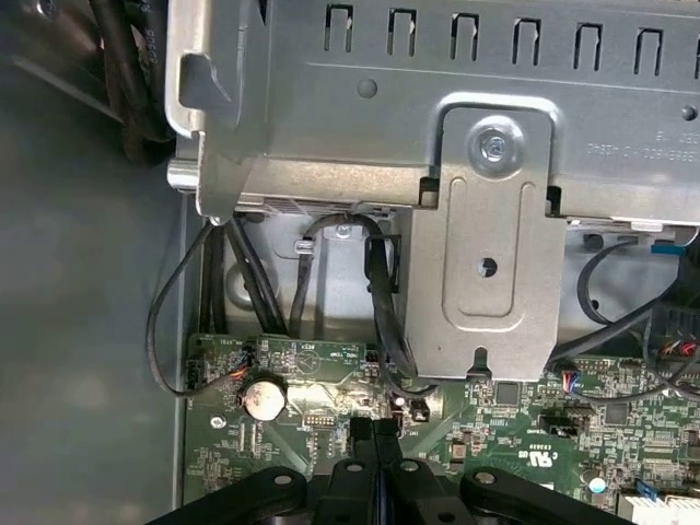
(1) What's the distance from my viewpoint to the round silver coin battery located at (261, 398) in inches? Roughly is fine. Just the number.
Solution: 8
(2) the depth at the spot at pixel (641, 36) in inches? Roughly is fine. Just the number.
Solution: 5
(3) What's the spatial distance between the spot at pixel (525, 37) and the round silver coin battery located at (261, 398) in inches? Roughly is fine. Just the number.
Solution: 7
(4) how much farther is the spot at pixel (269, 265) compared to the spot at pixel (525, 37)
Use inches. Roughly is fine. Just the number.
Solution: 4
(5) Need to know the nearer one: the spot at pixel (203, 381) or the spot at pixel (596, 191).
Solution: spot at pixel (596, 191)
